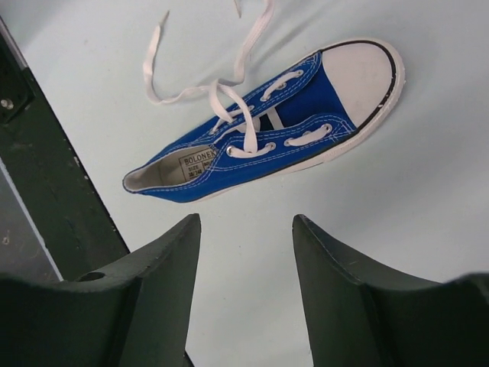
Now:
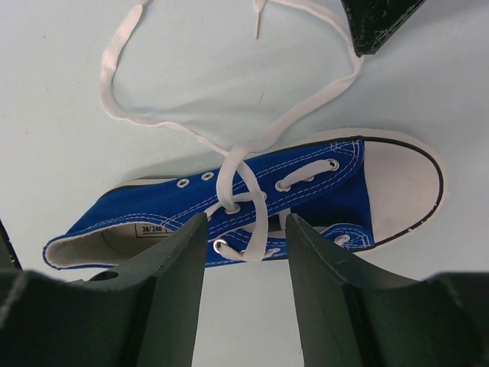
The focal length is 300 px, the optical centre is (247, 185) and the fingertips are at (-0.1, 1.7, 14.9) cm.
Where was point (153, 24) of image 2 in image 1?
[169, 35]
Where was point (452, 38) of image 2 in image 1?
out of view
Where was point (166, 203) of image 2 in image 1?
[192, 135]
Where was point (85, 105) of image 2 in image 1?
[139, 103]
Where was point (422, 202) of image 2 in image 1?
[379, 79]
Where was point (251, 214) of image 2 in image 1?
[242, 118]
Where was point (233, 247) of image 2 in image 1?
[239, 147]
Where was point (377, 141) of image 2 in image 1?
[332, 48]
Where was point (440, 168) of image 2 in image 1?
[384, 46]
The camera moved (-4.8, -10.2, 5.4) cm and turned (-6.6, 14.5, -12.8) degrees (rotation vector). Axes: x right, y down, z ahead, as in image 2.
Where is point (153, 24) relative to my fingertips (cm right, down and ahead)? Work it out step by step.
Same point in image 1: (169, 35)
Lens distortion: small
Corrected for the turn = (169, 35) rotated by (6.6, -14.5, 12.8) degrees = (119, -54)
Shift in y = -54 − 24 = -78 px
Pixels from centre = -54 − 185 = -239 px
Depth = (focal length × move down − pixels from centre × move ahead) ÷ shift = (300 × (-10.2) − (-239) × 5.4) ÷ (-78) = (-3060 − (-1290.6)) ÷ (-78) = -1769.4 ÷ (-78) = 22.7 cm
Right of the camera ≈ -7.3 cm
Down from the camera ≈ -12.3 cm
Offset = (right, down, depth) − fingertips = (-7.3, -12.3, 22.7) − (-0.1, 1.7, 14.9) = (-7.2, -14.0, 7.8) cm
If I closed now, would that point be between the fingertips? no
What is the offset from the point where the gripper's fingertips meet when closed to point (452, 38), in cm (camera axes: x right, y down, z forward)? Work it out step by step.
Same point in image 1: out of view, so can't triangulate
Depth ≈ 20.5 cm
Right of the camera ≈ 14.2 cm
Down from the camera ≈ -10.2 cm
Offset = (right, down, depth) − fingertips = (14.2, -10.2, 20.5) − (-0.1, 1.7, 14.9) = (14.3, -11.9, 5.6) cm
If I closed now, would that point be between the fingertips? no
